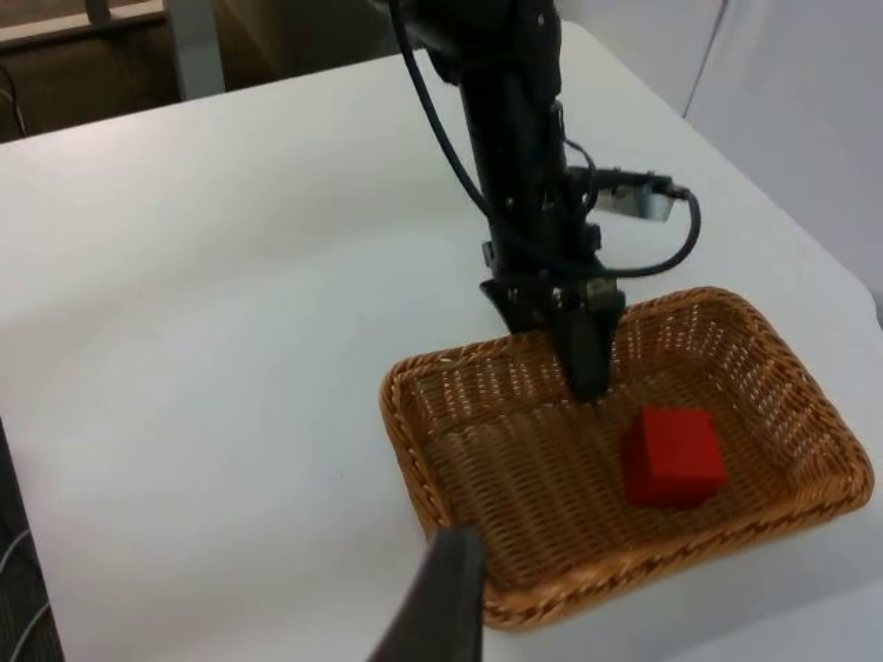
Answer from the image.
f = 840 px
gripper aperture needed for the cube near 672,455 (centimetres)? 6.9cm.
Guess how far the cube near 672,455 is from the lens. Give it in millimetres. 540mm.
